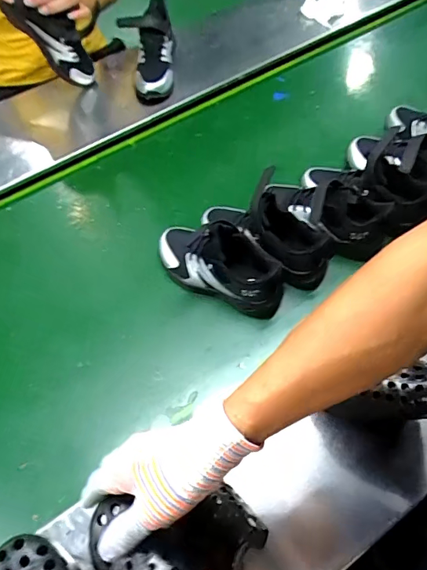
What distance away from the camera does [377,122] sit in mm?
1119

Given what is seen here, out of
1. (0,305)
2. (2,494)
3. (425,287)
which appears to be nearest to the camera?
(425,287)

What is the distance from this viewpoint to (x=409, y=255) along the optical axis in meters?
0.290

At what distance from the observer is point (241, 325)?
66.1 centimetres

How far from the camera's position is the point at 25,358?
2.106 ft

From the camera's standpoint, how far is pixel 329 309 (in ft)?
1.032

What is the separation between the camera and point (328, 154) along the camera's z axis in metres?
1.094

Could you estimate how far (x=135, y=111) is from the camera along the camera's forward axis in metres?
1.042

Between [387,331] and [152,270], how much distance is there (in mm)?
497

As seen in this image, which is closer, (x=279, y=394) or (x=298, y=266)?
(x=279, y=394)

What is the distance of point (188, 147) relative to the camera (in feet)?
2.902

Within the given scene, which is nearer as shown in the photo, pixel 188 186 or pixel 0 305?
pixel 0 305

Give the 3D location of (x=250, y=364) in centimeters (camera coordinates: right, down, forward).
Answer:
(5.5, 12.0, 62.9)

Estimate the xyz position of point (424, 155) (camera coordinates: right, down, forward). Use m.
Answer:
(0.344, -0.209, 0.695)

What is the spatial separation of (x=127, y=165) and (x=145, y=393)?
17.76 inches

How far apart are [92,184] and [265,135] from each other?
38.3 cm

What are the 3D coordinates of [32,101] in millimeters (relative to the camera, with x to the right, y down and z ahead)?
(-421, -425, 1001)

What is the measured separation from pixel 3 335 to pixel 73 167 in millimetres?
381

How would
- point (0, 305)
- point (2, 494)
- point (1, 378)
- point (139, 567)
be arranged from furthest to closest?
point (0, 305)
point (1, 378)
point (2, 494)
point (139, 567)

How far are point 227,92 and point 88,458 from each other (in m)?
0.777

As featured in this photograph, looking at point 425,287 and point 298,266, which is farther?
point 298,266

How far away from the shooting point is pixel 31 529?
52.1 cm

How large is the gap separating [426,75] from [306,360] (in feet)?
3.451
